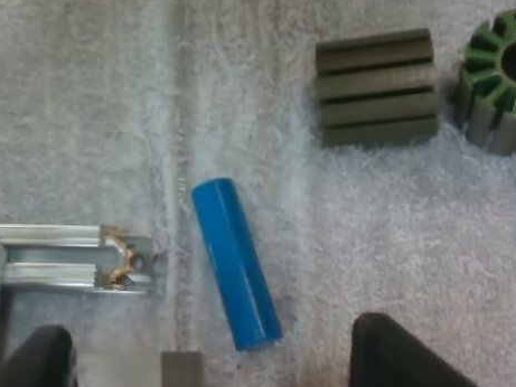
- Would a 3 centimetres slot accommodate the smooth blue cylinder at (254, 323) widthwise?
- yes
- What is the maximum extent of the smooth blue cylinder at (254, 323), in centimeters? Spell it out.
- seven centimetres
